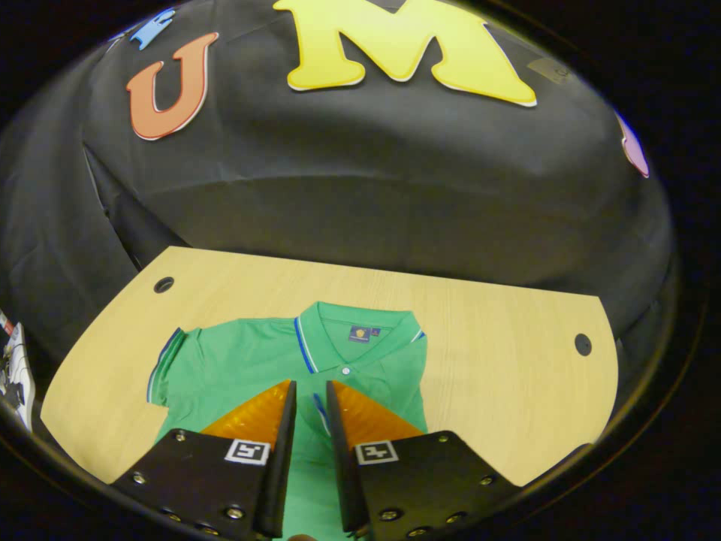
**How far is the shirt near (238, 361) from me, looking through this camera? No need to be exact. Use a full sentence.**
From the look of it, the shirt near (238, 361) is 269 millimetres from the camera.

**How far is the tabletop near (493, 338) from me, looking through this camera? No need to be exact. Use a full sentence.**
From the look of it, the tabletop near (493, 338) is 305 millimetres from the camera.

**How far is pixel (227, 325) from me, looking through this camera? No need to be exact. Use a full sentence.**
From the look of it, pixel (227, 325) is 314 millimetres from the camera.

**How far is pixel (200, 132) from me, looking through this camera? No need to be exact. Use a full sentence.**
From the look of it, pixel (200, 132) is 299 millimetres from the camera.

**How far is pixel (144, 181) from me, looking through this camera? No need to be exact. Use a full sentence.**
From the look of it, pixel (144, 181) is 362 millimetres from the camera.

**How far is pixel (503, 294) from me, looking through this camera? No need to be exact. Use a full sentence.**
From the look of it, pixel (503, 294) is 381 millimetres from the camera.

